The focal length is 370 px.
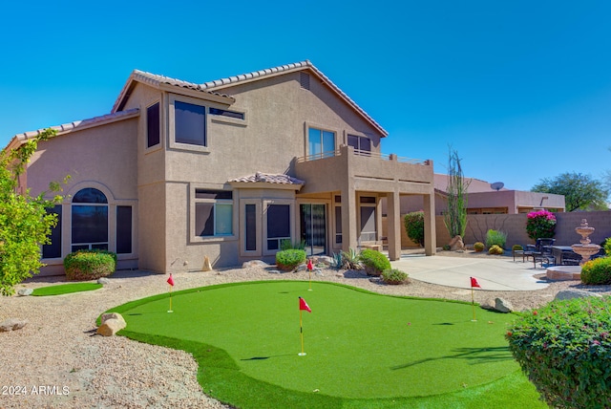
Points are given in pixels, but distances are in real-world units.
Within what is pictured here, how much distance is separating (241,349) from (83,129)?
13965mm

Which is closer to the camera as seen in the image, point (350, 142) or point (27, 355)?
point (27, 355)

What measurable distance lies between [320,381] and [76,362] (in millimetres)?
4244

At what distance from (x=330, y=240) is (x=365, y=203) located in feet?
12.0

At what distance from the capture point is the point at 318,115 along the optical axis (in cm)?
2156

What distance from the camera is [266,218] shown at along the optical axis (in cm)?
1783

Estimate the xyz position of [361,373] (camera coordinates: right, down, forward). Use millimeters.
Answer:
(793, 2393, 5207)

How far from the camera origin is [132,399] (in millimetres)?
4816

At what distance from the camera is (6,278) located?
766 centimetres

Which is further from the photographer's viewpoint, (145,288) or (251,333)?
(145,288)

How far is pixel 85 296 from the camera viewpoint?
453 inches

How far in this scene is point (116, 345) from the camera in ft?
22.7

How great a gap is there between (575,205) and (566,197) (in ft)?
4.62

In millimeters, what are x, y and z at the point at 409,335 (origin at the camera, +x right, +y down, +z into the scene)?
(1929, 2445, 6828)

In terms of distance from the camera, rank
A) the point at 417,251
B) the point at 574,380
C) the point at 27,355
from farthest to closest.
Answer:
1. the point at 417,251
2. the point at 27,355
3. the point at 574,380

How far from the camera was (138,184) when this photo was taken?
1725cm

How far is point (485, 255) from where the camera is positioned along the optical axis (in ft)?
70.8

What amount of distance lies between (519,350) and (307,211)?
1696 centimetres

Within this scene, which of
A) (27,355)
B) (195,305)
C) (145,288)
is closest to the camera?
(27,355)

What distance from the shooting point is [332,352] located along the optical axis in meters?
6.08

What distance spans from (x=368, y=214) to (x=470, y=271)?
8534mm

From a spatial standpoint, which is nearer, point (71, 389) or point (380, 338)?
point (71, 389)

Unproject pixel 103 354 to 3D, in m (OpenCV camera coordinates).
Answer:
(-3.59, 2.66, 6.52)
